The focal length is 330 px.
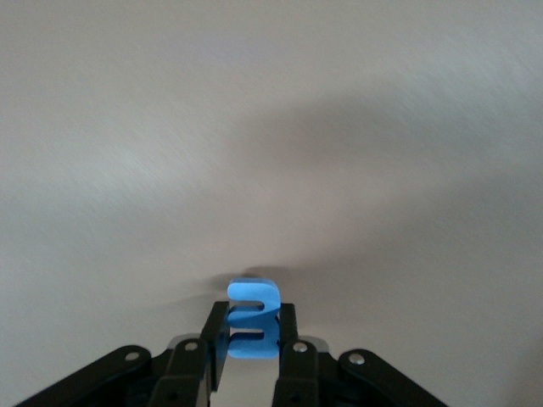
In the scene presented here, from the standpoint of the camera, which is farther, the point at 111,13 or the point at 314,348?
the point at 111,13

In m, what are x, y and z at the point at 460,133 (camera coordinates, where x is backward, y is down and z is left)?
(-0.158, -0.036, -0.090)

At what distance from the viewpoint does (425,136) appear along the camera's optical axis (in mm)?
159

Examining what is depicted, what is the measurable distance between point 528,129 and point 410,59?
0.067 m

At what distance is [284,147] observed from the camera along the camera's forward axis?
0.161 m

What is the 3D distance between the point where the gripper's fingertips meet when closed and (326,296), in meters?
0.042

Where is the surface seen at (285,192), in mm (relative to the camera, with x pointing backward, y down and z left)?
(-165, -7, -6)

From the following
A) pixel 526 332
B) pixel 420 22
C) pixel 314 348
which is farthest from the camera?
pixel 526 332

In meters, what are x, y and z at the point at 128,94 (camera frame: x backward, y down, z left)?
(-0.159, -0.055, 0.071)

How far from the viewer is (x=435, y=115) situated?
0.157m

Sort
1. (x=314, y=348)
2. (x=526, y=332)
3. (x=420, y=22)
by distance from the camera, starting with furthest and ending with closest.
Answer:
(x=526, y=332), (x=420, y=22), (x=314, y=348)

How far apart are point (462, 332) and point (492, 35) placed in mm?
149

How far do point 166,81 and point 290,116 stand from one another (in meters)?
0.062

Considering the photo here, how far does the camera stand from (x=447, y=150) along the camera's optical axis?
0.524 feet

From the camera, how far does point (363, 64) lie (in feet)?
0.506

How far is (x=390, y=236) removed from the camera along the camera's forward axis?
168mm

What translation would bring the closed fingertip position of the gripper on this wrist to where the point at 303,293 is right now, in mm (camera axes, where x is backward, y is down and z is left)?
(-10, -16, -26)

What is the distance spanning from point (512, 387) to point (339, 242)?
0.128m

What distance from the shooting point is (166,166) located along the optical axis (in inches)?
6.47

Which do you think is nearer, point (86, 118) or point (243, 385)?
point (86, 118)

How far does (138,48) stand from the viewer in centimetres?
15.5

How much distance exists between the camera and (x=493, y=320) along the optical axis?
0.571 feet

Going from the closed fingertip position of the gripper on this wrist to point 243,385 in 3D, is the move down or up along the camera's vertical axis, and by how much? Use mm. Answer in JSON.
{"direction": "down", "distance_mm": 38}

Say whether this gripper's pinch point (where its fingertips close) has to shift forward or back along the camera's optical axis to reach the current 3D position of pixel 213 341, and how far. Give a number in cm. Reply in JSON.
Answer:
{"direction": "back", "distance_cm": 3.8}

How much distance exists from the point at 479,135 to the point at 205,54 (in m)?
0.137
